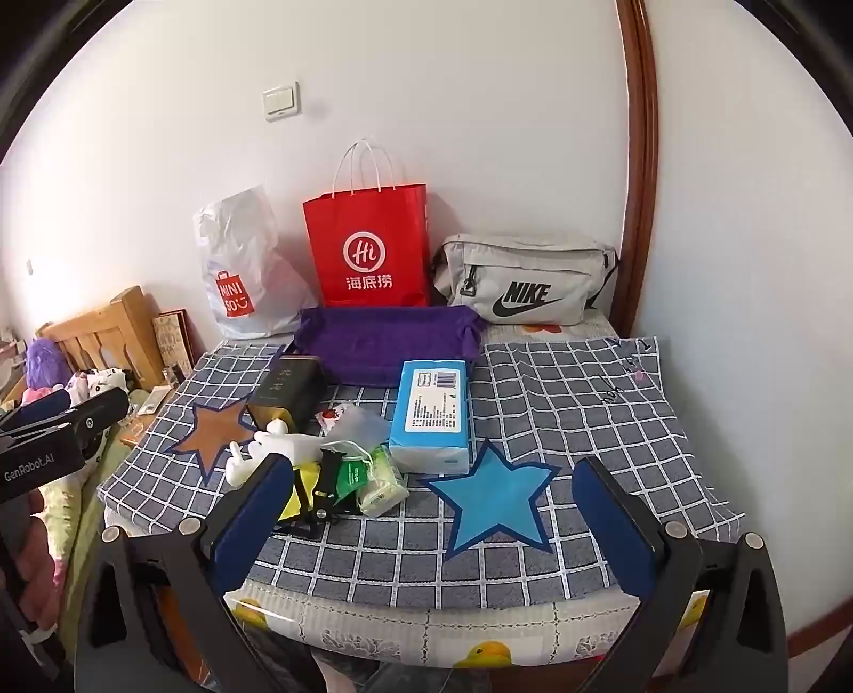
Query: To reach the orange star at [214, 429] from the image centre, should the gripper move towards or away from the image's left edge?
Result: towards
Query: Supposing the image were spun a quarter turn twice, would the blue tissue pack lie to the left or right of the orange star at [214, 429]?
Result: left
